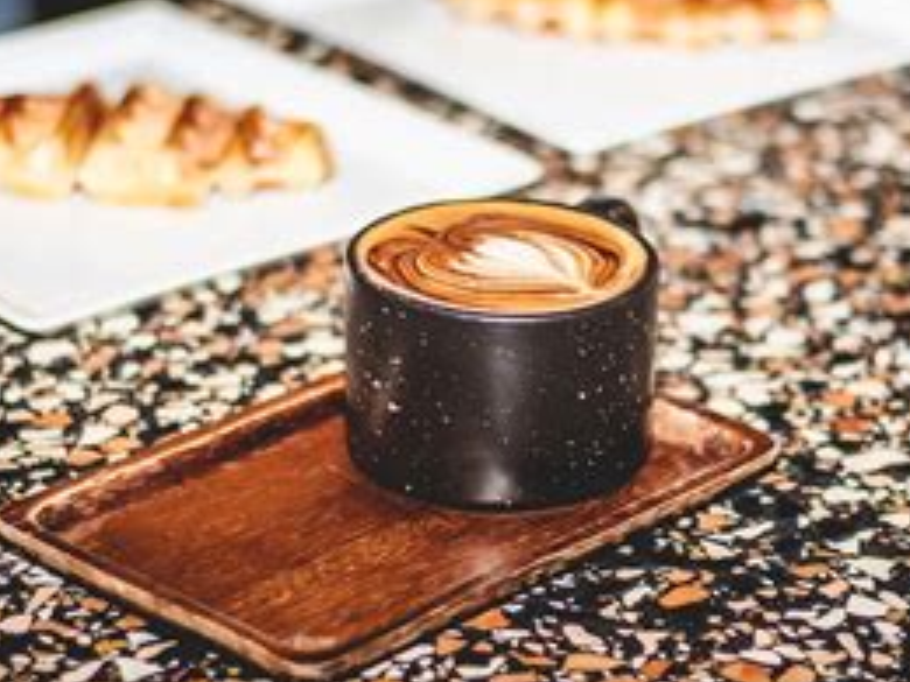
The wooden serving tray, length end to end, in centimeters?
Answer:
20.2 centimeters
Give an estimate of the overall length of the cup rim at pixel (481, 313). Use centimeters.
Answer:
8.4 centimeters
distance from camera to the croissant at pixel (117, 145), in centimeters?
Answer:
117.2 centimeters
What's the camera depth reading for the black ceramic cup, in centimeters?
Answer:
93.6 centimeters
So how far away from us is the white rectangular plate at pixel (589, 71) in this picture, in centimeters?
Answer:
130.6 centimeters
